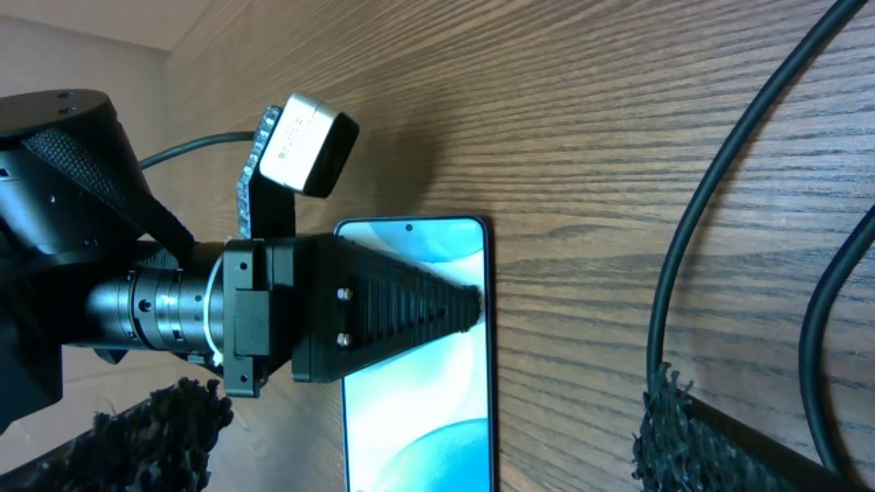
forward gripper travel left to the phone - 10 centimeters
